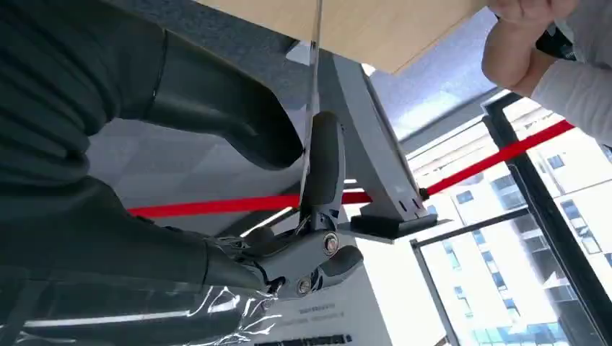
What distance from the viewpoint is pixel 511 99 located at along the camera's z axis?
10.718 feet

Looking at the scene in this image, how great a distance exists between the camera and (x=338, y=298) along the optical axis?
131.78 inches

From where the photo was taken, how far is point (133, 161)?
2135 mm

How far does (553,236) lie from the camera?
110.12 inches

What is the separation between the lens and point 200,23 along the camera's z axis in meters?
1.27

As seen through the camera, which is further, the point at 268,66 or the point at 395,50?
the point at 268,66

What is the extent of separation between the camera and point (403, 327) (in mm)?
3104

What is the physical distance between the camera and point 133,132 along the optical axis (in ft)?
6.05

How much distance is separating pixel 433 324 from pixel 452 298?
446 mm

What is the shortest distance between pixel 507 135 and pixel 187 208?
133.31 inches

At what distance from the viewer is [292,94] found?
6.569 ft

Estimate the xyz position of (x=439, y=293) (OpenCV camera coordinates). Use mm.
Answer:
(1624, 1439, 3786)

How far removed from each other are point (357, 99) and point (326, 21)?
104.2cm

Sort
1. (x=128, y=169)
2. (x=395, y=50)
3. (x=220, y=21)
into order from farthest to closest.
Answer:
(x=128, y=169), (x=220, y=21), (x=395, y=50)

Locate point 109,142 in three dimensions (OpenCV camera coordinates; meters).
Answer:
(-1.182, -0.198, 1.854)

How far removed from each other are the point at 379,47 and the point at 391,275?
3.24m

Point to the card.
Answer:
(315, 65)

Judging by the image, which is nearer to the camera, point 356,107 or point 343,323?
point 356,107
